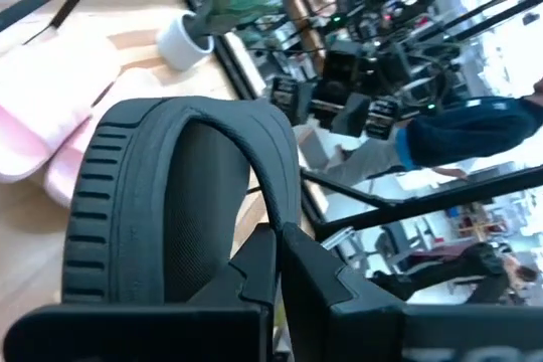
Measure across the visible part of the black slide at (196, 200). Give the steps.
True size ≈ 7.4 cm
Edge pixels: (74, 199), (299, 202)
Size in pixels = sqrt((299 - 74)^2 + (202 - 199)^2) = 225 px
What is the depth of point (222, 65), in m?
0.858
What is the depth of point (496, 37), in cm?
368.9
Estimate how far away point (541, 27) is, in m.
3.479
